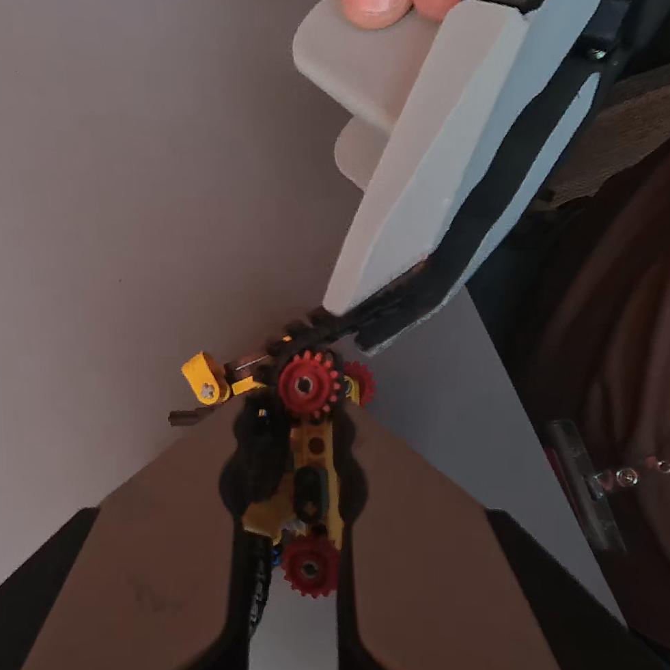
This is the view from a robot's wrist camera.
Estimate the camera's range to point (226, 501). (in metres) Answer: 0.092 metres
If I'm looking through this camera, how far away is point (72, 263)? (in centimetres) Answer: 22.2 centimetres
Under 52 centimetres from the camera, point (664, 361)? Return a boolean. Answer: true
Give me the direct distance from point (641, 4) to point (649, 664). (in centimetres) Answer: 16.3 centimetres
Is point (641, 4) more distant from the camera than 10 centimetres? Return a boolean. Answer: true
